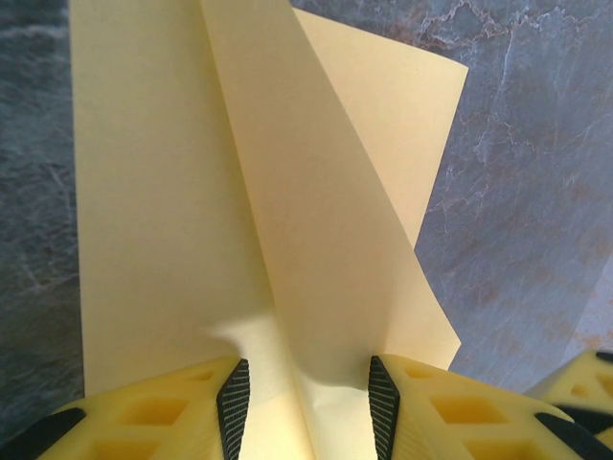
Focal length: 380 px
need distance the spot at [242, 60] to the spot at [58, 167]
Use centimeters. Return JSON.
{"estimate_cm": 3.4}
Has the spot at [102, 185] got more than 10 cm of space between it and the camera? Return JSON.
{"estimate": false}
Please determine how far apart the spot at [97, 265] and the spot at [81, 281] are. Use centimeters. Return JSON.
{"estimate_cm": 0.3}
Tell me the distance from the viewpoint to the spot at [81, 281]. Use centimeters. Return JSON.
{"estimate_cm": 6.1}
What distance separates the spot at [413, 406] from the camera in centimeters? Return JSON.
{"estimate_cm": 6.5}
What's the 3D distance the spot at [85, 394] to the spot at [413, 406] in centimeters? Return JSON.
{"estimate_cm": 5.9}
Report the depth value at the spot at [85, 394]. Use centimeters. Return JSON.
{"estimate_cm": 6.8}
